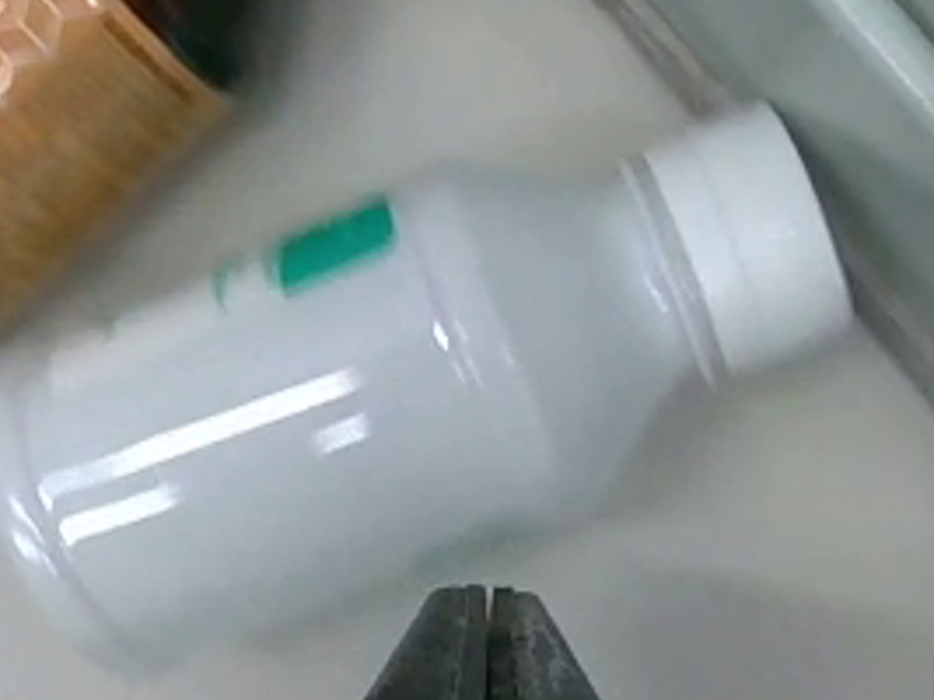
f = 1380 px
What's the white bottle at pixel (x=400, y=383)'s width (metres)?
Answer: Approximately 0.039m.
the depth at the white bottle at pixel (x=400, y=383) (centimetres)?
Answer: Approximately 15.0cm.
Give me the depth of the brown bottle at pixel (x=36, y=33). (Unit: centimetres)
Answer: Approximately 15.4cm.
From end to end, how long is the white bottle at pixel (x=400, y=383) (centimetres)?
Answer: Approximately 9.8cm.
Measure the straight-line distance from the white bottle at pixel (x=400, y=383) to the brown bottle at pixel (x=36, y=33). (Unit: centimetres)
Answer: Approximately 5.7cm.
